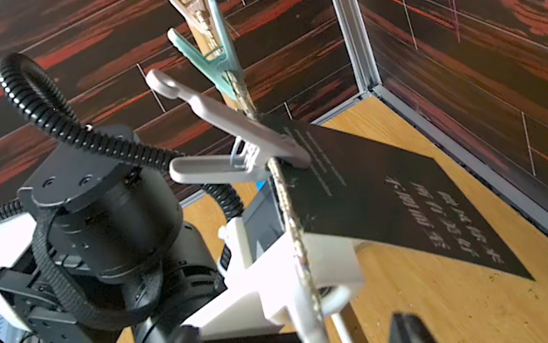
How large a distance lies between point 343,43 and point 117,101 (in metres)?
0.490

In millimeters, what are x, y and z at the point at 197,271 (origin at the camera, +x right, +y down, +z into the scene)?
(-43, 50, 281)

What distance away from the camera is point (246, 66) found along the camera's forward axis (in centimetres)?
96.3

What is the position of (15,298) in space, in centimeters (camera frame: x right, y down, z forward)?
(-16.7, 7.3, 32.8)

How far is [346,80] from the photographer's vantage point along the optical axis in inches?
41.85

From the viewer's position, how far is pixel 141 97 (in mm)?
924

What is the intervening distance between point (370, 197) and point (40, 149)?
0.859 metres

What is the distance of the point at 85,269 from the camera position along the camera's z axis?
26.6 centimetres

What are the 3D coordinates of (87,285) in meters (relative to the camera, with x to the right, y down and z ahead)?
(-0.102, 0.055, 0.276)

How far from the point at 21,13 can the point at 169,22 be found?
24.8 cm

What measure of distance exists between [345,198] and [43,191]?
0.540 ft

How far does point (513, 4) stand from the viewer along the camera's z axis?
48.5 centimetres

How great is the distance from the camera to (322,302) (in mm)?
191

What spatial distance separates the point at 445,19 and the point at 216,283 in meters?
0.508

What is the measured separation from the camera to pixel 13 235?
352 mm

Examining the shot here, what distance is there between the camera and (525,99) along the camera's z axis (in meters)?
0.563

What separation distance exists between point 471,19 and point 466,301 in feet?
1.084

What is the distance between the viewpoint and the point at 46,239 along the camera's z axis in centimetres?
26.8
